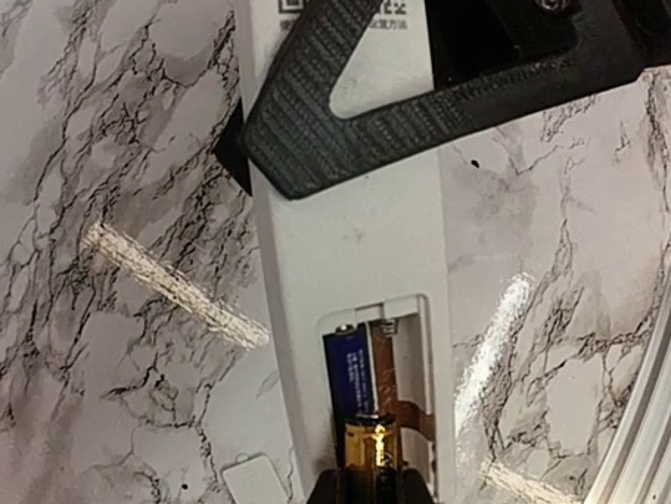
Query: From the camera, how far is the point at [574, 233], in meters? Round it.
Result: About 0.27 meters.
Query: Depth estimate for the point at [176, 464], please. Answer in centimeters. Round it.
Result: About 22 centimeters from the camera.
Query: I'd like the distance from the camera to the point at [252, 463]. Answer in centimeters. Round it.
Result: The point at [252, 463] sits about 22 centimeters away.
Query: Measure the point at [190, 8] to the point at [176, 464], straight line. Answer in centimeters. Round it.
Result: It's about 25 centimeters.
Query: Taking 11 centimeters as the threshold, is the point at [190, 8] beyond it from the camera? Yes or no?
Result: yes
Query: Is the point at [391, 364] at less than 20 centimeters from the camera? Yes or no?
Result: yes
